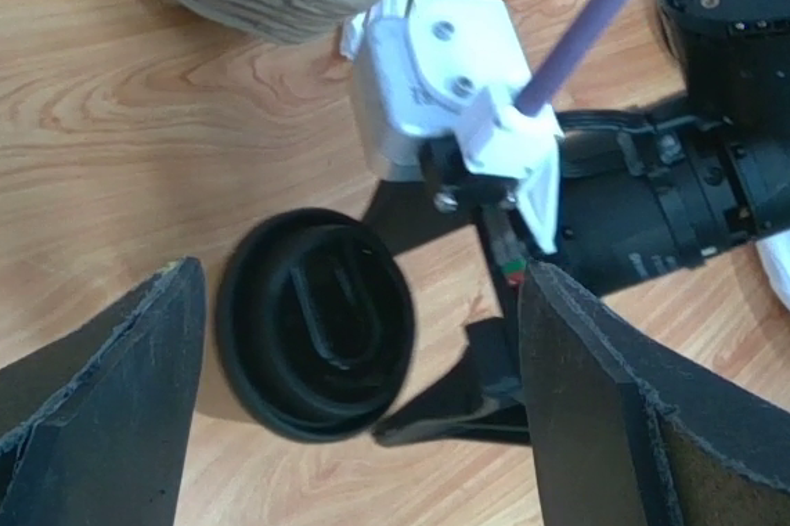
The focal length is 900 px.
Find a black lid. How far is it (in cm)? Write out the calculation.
Pixel: (313, 288)
Edge pixels: (314, 209), (314, 440)
Span in the image = 440 - 209 = 231 px
Physical span ≈ 8.5 cm
Depth = focal length * physical span / span in the image = 900 * 8.5 / 231 = 33.1 cm
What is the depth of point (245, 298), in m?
0.320
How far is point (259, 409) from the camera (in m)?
0.317
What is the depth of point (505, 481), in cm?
50.3
